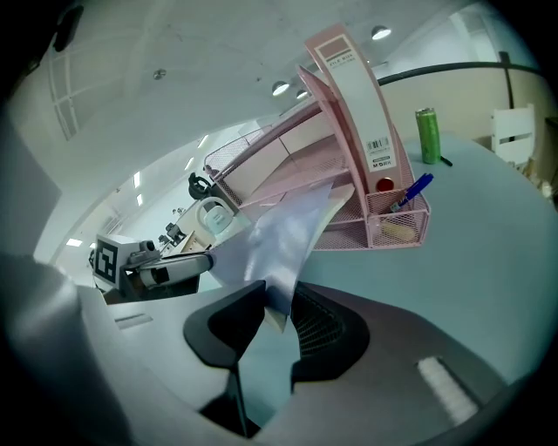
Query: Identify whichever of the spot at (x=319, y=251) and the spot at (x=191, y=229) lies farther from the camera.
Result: the spot at (x=191, y=229)
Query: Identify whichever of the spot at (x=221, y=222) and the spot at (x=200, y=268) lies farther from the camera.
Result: the spot at (x=221, y=222)
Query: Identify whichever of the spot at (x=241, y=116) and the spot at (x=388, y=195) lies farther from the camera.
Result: the spot at (x=241, y=116)
